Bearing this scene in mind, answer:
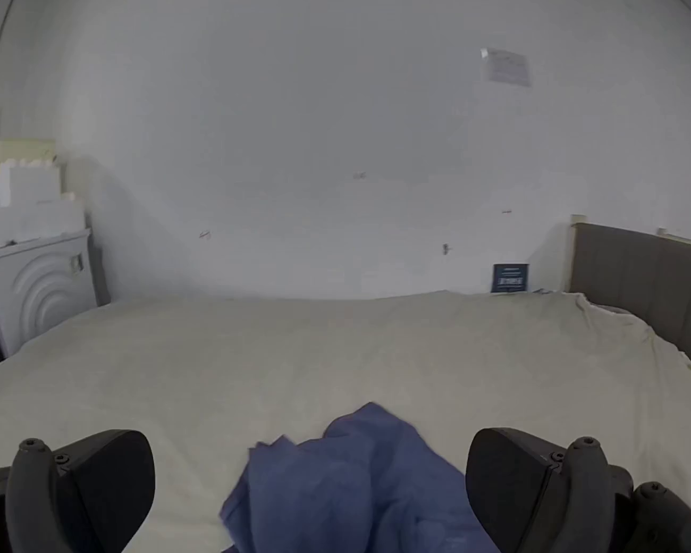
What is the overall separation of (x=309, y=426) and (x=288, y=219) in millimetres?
858

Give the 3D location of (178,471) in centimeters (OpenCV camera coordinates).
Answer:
(-22.5, 27.3, 31.7)

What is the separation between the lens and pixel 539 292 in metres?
1.106

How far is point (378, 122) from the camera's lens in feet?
3.460

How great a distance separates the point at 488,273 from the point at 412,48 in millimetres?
969

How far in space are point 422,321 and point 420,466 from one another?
55.2 cm

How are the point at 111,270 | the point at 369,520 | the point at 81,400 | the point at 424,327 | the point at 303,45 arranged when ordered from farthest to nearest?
1. the point at 111,270
2. the point at 303,45
3. the point at 424,327
4. the point at 81,400
5. the point at 369,520

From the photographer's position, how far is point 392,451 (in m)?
0.381

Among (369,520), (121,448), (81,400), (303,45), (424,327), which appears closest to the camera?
(121,448)

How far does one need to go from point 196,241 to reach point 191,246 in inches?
1.42

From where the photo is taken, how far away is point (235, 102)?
1.032 metres

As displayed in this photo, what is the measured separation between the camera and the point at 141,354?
62.8cm

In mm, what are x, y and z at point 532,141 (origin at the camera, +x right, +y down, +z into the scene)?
(805, -567, 1049)

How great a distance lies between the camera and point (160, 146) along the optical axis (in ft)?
3.504

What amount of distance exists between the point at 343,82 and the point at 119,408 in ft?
4.065

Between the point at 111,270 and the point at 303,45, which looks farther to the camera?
the point at 111,270

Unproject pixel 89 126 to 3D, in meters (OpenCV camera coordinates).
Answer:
(-1.272, -0.790, 1.025)

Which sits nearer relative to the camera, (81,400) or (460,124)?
(81,400)

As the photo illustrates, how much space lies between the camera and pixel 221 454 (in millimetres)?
363

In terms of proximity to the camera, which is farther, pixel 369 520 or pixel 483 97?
pixel 483 97

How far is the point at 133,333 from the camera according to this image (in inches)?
29.42

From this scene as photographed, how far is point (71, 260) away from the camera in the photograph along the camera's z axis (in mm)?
927

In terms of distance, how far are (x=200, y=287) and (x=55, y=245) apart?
682 millimetres
